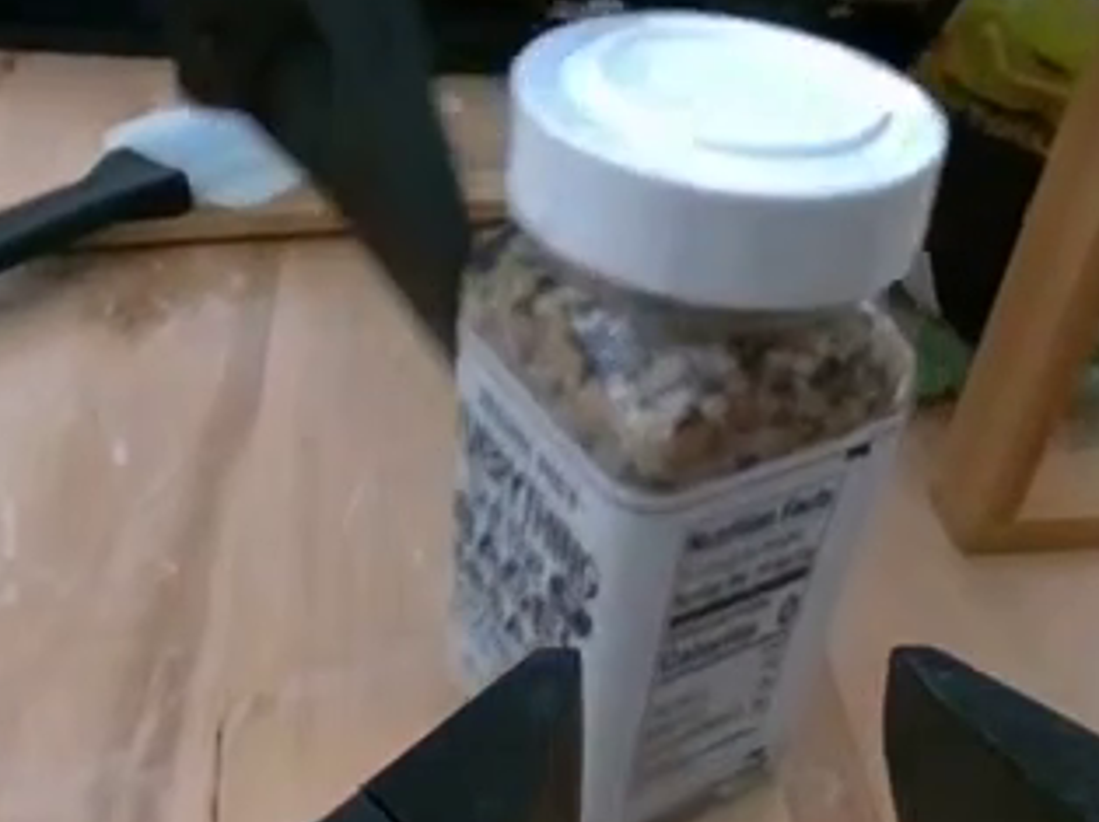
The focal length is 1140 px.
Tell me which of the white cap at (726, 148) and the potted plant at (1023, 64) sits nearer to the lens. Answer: The white cap.
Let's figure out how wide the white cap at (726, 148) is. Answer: I'd estimate 1.7 inches.
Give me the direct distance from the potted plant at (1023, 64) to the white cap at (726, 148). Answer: 6.1 inches
